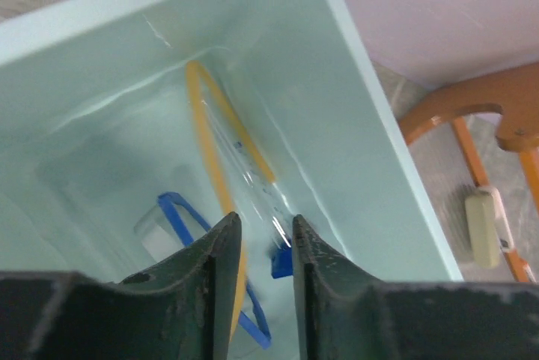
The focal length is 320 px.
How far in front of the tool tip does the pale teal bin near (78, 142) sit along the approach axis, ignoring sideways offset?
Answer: about 8.6 cm
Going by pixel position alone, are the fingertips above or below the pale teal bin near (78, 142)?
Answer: below
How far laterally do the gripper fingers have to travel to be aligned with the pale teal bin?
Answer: left by 14.0 cm
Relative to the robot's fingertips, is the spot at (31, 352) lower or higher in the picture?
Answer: lower
